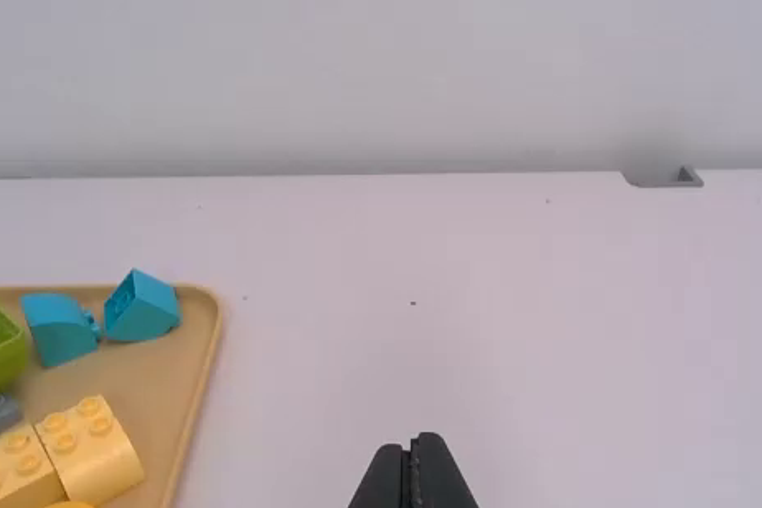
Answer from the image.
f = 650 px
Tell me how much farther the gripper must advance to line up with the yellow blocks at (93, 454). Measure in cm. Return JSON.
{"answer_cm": 15.0}
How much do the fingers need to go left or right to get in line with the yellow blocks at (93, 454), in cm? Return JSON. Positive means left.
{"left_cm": 14.5}
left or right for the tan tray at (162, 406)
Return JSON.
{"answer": "left"}
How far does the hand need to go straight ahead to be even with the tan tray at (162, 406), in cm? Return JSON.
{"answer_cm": 19.9}
